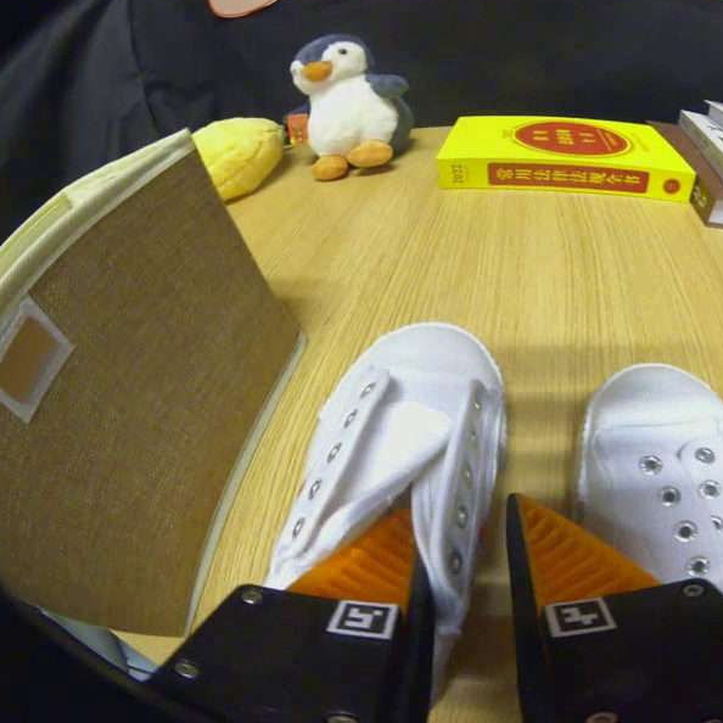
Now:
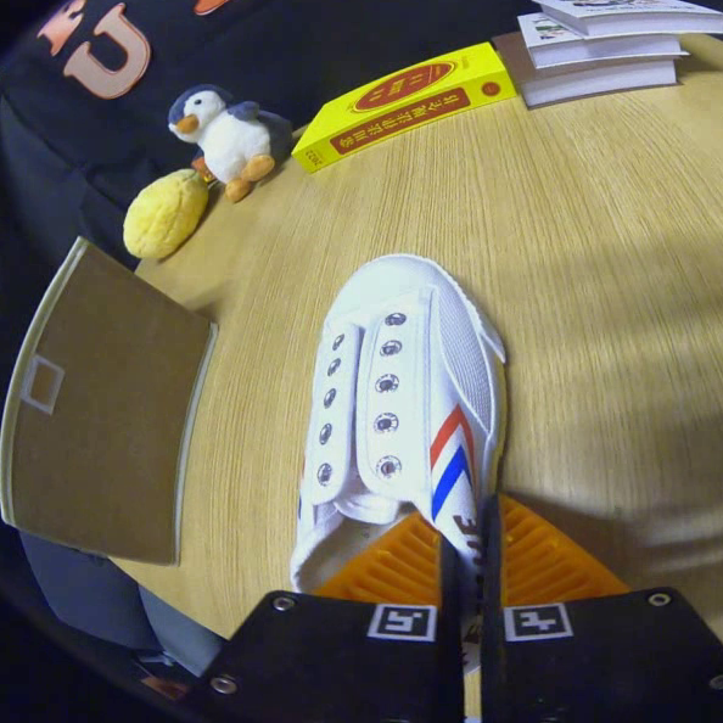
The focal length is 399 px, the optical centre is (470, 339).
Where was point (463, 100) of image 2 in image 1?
[642, 185]
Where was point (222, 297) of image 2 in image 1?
[303, 297]
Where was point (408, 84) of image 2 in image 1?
[578, 140]
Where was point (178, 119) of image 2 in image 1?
[310, 60]
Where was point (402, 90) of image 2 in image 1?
[574, 144]
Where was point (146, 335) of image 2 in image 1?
[221, 327]
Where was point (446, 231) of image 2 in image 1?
[652, 332]
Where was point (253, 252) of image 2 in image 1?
[360, 256]
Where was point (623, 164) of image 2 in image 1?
out of view
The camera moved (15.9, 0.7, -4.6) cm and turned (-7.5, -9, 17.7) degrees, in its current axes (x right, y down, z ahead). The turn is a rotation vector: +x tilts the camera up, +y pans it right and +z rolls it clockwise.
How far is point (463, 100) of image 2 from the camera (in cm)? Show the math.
In image 1: (642, 185)
Lens distortion: too large to triangulate
Estimated depth: about 33.4 cm
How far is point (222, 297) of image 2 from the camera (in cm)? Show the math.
In image 1: (303, 297)
Lens distortion: too large to triangulate
Estimated depth: about 35.1 cm
